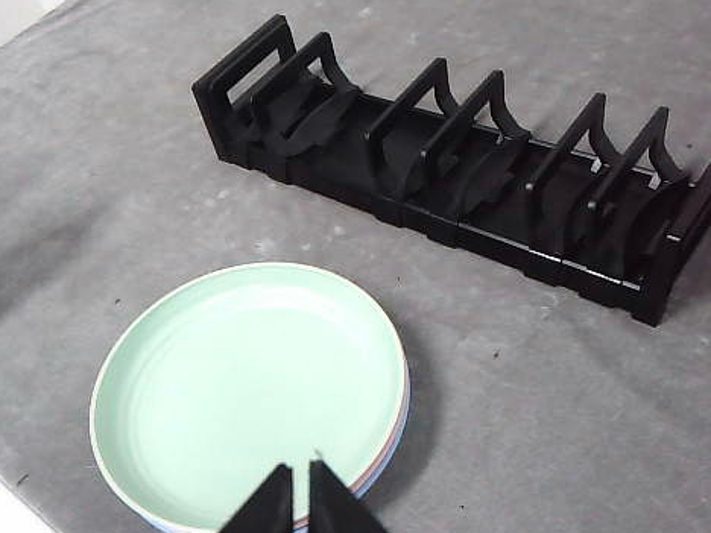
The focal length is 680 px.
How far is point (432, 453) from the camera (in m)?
0.415
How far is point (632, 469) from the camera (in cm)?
38.3
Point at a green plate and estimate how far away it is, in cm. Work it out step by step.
Pixel: (251, 392)
Edges: (89, 419), (409, 385)
Size in pixels = sqrt((409 - 89)^2 + (419 - 385)^2) = 322 px
Actual size ≈ 20.4 cm
Distance = focal length * actual size / size in pixels = 680 * 20.4 / 322 = 43.1 cm
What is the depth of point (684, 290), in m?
0.446
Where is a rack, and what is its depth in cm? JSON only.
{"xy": [468, 158], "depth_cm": 53.3}
